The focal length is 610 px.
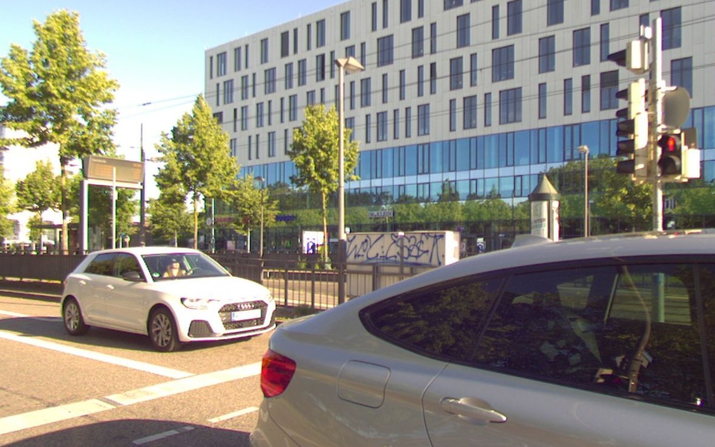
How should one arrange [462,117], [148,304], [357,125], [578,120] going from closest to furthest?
[148,304]
[578,120]
[462,117]
[357,125]

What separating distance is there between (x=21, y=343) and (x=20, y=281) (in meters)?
10.8

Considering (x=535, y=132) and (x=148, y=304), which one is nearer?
(x=148, y=304)

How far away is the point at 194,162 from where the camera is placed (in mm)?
32644

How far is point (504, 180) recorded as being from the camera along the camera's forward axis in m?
48.5

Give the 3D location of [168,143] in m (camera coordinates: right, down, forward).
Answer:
(-10.39, -4.31, 33.77)

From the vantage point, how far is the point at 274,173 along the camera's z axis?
66.5 meters

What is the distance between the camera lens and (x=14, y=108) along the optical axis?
18968 mm

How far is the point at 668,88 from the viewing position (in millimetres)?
8466

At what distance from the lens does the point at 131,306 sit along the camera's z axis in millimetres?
8830

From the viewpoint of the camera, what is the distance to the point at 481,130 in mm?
50045

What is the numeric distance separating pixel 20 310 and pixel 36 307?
83 cm

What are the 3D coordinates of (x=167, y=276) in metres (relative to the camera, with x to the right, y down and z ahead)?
(-3.09, 0.85, 9.96)

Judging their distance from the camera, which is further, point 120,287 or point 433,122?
point 433,122

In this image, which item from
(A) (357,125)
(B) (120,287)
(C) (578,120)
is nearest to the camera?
(B) (120,287)

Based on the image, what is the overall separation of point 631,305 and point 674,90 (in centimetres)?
695

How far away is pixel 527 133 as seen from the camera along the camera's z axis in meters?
47.4

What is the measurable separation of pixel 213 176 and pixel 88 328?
2428 centimetres

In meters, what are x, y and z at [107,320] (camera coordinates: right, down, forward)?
(-3.73, 1.41, 9.11)

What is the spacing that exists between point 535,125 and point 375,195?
1658 cm

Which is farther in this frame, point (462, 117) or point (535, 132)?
point (462, 117)

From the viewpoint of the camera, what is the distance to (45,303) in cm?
1599

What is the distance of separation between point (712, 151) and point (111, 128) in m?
36.7
